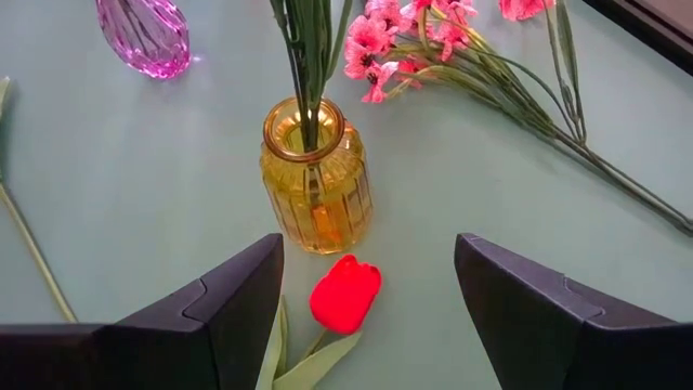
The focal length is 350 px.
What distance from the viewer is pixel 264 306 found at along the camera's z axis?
0.086m

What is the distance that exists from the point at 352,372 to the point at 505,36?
306 mm

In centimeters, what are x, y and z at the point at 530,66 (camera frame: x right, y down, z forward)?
(16.2, -10.9, 30.3)

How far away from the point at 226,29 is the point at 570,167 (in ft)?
1.054

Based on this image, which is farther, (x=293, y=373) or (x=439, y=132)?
(x=439, y=132)

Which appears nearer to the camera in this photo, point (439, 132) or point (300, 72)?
point (300, 72)

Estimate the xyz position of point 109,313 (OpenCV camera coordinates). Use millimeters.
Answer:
(-161, 83, 237)

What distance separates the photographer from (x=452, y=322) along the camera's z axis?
22.8 cm

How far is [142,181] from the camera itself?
27.4 centimetres

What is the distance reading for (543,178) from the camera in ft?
0.864

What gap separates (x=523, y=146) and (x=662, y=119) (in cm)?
11.6

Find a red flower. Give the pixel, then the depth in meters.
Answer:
(345, 295), 0.217 meters

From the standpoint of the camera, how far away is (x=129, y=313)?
237 millimetres

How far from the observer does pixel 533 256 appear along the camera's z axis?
24.2 centimetres

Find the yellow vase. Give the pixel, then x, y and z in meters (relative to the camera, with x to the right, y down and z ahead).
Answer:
(315, 185), at (-0.014, -0.003, 0.174)

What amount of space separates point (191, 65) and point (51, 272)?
0.651 feet

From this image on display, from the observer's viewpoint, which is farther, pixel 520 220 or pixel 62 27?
pixel 62 27

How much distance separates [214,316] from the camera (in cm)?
6.1

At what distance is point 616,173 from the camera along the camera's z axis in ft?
0.861
